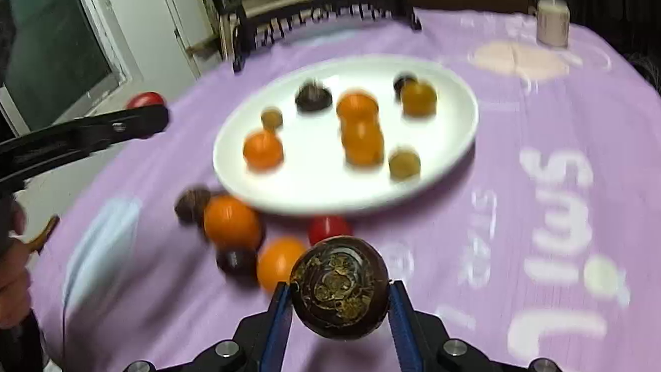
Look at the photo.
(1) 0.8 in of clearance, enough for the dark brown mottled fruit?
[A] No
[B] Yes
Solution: [A]
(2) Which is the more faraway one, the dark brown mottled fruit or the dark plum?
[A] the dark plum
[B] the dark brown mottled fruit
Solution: [A]
